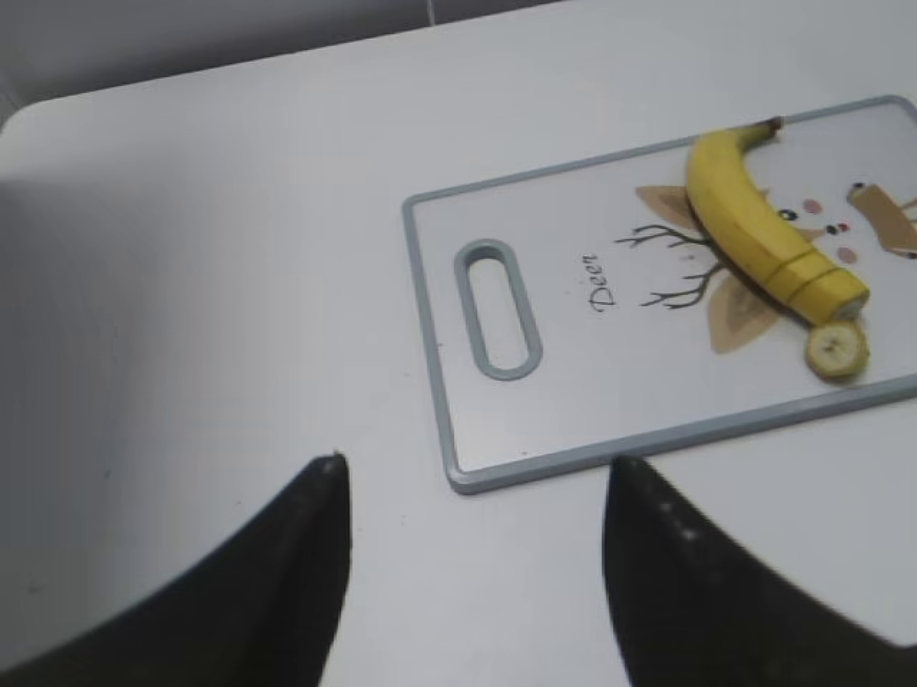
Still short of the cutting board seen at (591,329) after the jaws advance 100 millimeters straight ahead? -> yes
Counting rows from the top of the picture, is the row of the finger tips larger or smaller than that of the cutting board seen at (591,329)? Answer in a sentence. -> The row number is larger for the finger tips.
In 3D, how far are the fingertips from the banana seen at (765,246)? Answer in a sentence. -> That's about 321 millimeters.
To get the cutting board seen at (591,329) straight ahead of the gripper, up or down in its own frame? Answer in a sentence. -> It's down.
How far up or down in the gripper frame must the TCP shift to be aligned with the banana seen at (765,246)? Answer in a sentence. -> It's 29 millimeters down in the gripper's frame.
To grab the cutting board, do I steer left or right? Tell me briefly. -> From what I can see, right.
